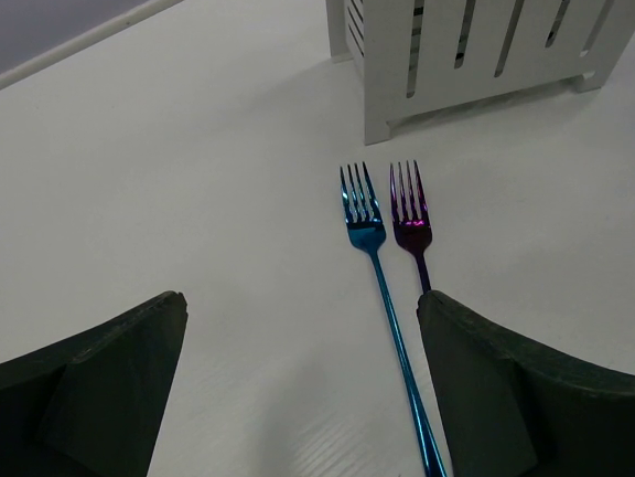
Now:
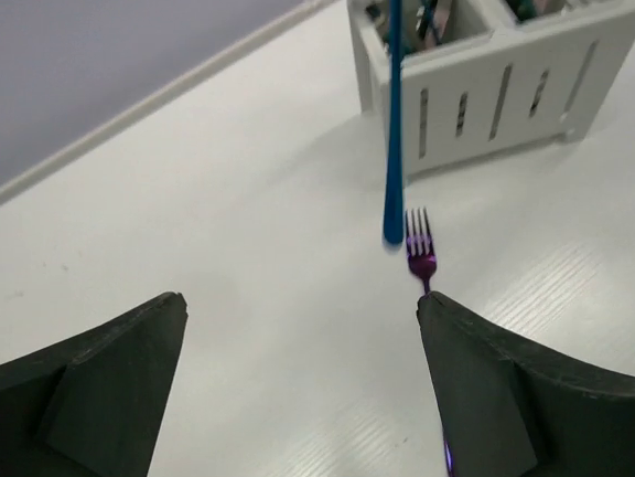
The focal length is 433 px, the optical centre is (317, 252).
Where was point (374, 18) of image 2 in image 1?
out of view
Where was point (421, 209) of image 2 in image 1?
[411, 162]
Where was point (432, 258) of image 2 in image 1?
[426, 227]
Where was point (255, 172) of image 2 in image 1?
[198, 126]
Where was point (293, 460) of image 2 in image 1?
out of view
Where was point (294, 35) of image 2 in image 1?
out of view
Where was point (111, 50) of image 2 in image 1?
out of view
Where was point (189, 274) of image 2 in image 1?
[103, 250]
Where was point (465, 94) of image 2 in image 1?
out of view
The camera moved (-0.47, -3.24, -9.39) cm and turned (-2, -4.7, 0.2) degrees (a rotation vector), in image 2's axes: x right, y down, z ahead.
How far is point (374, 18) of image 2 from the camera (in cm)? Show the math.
Match in image 1: out of view, so can't triangulate
Depth by eye ≈ 33.0 cm
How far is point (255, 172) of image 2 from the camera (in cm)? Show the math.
Match in image 1: (198, 126)
Lens distortion: small
Corrected for the turn = (198, 126) rotated by (2, 4.7, -0.2) degrees = (234, 112)
Shift in y = 112 - 172 = -60 px
Pixels from centre = 112 - 252 = -140 px
Depth = (focal length * move down - pixels from centre * move ahead) / shift = (433 * (-3.24) - (-140) * (-9.39)) / (-60) = (-1402.92 - 1314.6) / (-60) = -2717.52 / (-60) = 45.3 cm
